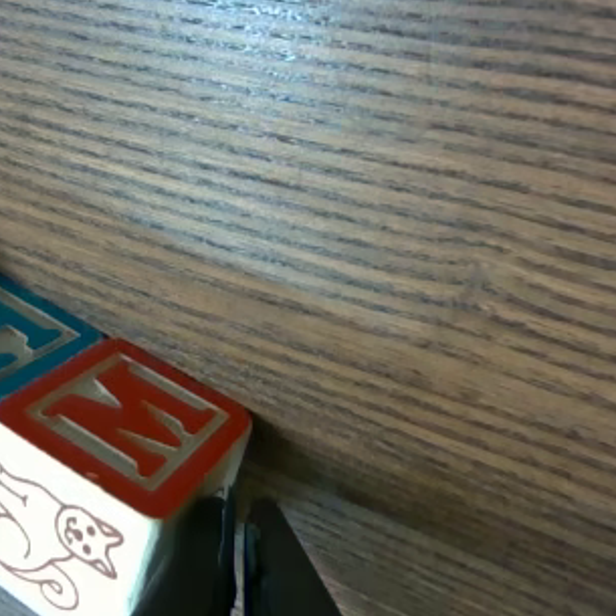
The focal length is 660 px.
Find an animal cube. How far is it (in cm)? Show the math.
Position in the image: (116, 439)
Edges: (5, 586), (172, 368)
Size in pixels = sqrt((172 - 5)^2 + (586 - 368)^2) = 275 px
Real size ≈ 4.1 cm
Depth = focal length * real size / size in pixels = 660 * 4.1 / 275 = 9.8 cm
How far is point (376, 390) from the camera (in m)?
0.10
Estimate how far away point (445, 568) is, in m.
0.10
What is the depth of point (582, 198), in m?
0.08
